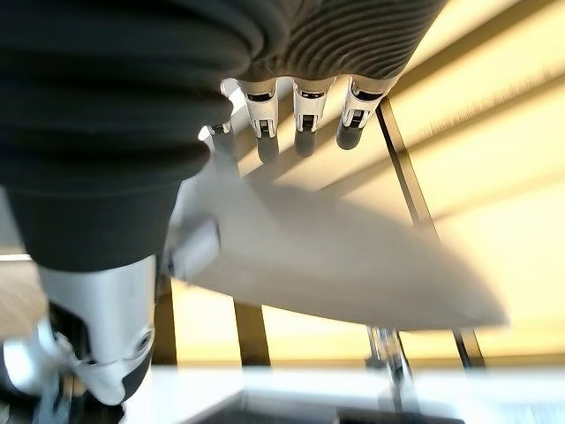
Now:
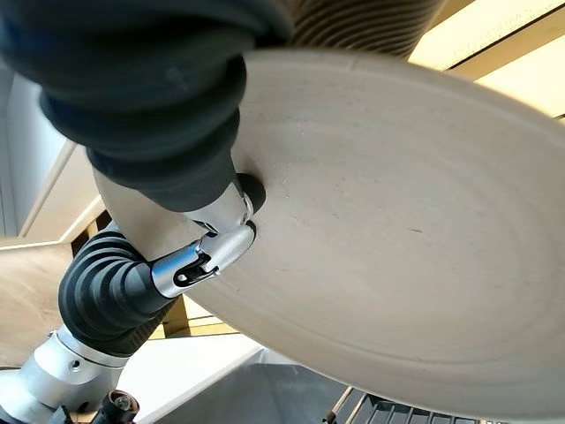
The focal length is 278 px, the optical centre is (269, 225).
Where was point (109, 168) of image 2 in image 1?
on the gripper
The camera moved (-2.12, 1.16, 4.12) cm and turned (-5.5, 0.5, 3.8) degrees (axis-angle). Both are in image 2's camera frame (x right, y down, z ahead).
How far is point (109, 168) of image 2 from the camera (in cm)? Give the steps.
Match in image 1: it moves with the camera, so can't triangulate
Estimated depth ≈ 6.6 cm
